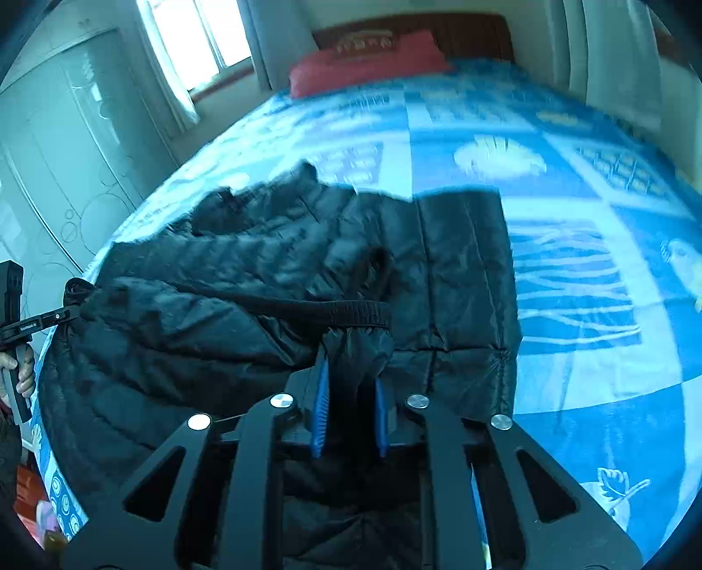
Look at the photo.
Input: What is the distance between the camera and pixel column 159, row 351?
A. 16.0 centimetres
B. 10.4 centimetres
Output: A.
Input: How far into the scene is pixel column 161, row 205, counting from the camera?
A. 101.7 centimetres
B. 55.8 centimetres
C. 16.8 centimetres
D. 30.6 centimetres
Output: B.
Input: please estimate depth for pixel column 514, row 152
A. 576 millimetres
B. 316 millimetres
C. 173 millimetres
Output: B.
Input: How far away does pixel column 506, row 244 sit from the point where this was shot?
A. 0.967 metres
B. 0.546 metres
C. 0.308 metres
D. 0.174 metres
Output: D.
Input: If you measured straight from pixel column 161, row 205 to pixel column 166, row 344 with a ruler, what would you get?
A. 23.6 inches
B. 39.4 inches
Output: A.
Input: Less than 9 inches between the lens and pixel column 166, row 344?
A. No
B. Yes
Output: B.
